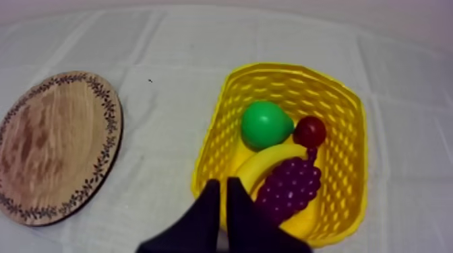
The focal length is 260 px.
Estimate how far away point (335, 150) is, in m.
0.35
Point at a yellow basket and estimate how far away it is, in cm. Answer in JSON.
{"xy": [350, 121], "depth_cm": 32.5}
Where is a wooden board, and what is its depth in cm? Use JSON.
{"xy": [53, 148], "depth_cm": 37.0}
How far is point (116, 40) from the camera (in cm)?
51.2
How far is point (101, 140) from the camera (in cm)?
37.5
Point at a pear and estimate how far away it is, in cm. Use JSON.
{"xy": [265, 124], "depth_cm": 34.1}
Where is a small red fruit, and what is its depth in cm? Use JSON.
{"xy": [311, 131], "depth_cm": 35.2}
